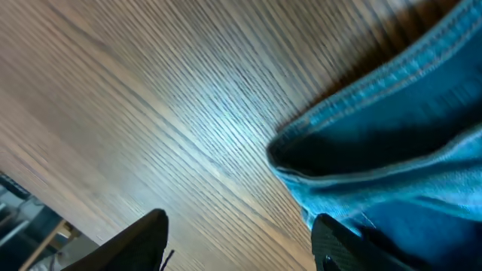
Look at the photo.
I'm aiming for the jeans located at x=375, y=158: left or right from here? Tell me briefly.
Easy: right.
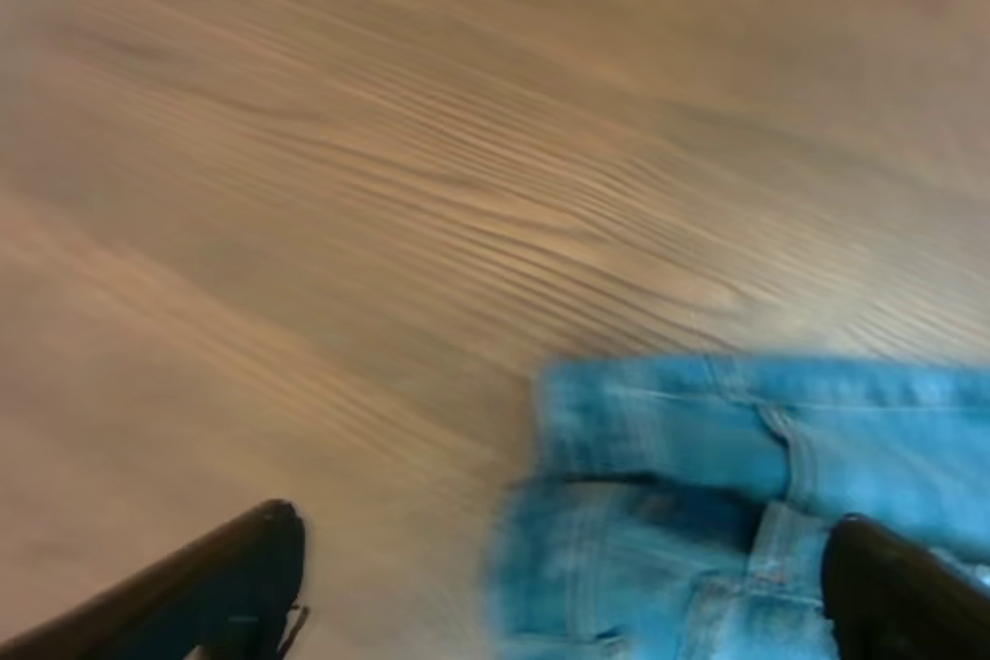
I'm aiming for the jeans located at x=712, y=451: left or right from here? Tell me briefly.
Easy: right.
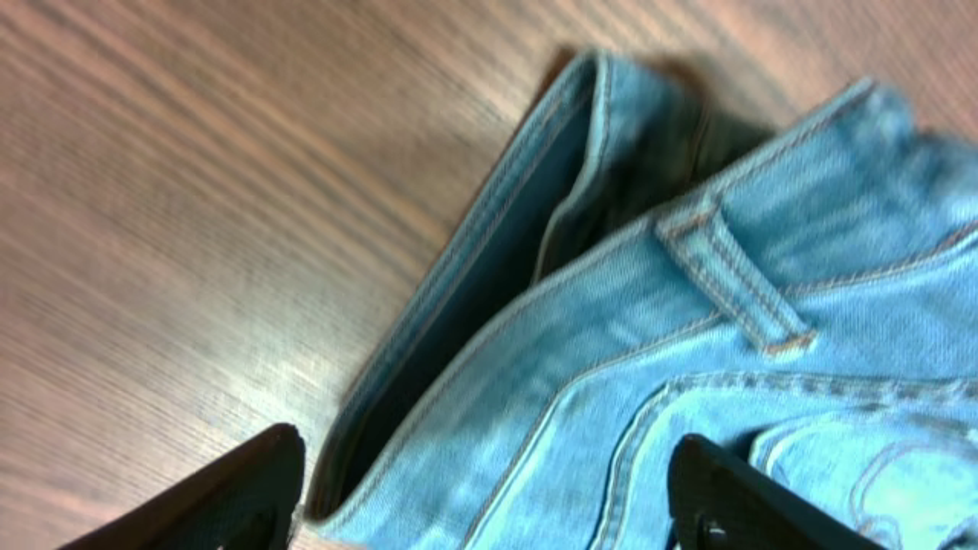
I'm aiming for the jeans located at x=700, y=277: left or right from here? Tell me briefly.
Easy: right.
